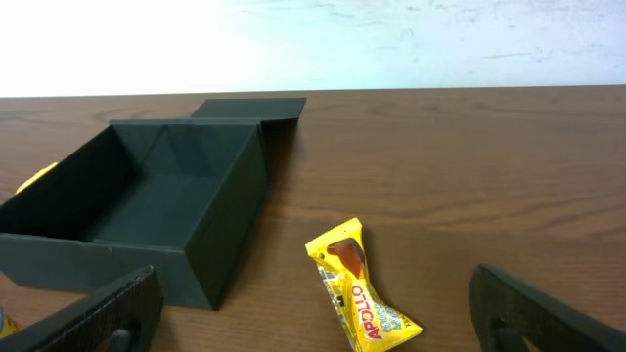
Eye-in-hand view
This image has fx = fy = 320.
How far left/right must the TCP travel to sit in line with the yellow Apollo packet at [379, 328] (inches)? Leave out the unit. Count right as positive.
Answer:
1.9
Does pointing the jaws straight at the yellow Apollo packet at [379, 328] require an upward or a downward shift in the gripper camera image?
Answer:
down
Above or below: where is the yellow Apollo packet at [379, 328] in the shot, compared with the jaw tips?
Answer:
below
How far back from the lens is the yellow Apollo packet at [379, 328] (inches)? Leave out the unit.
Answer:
8.6
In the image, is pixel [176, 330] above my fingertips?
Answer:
no
